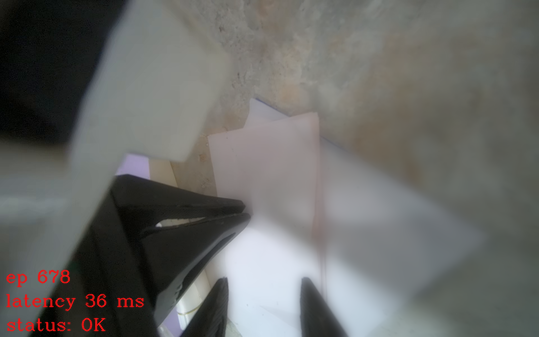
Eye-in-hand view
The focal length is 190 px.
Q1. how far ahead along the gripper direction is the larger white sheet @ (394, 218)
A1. 1.0 cm

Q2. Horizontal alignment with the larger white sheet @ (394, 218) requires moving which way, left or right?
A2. right

